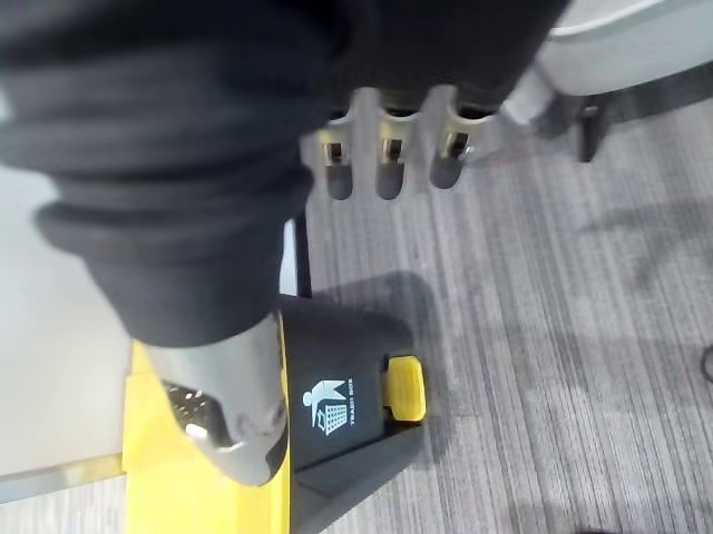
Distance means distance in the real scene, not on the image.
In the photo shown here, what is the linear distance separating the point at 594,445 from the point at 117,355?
2.504 feet

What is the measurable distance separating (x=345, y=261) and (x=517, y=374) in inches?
18.82

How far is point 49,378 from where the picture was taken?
0.49 m

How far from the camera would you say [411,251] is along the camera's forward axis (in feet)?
2.48

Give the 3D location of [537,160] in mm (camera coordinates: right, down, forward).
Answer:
(345, -217, 613)

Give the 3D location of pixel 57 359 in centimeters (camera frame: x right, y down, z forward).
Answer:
(-44.0, 12.2, 50.2)

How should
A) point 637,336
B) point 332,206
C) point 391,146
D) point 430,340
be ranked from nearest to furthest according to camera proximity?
point 391,146, point 637,336, point 430,340, point 332,206

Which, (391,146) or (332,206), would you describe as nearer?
(391,146)

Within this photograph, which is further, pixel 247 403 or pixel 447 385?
pixel 447 385

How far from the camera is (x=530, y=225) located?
1.978 feet

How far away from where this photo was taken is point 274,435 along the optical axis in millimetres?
88

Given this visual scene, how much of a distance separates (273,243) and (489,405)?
0.64 meters

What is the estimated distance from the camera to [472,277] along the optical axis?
0.65m

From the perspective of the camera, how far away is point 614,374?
1.615ft

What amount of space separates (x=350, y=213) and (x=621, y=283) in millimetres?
602

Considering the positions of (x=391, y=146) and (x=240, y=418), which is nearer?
(x=240, y=418)

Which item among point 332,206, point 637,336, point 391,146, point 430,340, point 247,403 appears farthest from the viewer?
point 332,206

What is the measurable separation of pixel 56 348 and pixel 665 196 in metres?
0.94

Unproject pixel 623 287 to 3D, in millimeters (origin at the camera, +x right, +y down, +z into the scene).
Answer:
(416, 13, 505)

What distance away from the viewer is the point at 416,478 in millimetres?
654

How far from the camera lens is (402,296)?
29.46 inches

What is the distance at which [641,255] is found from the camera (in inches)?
19.64

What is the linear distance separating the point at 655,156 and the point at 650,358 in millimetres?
307
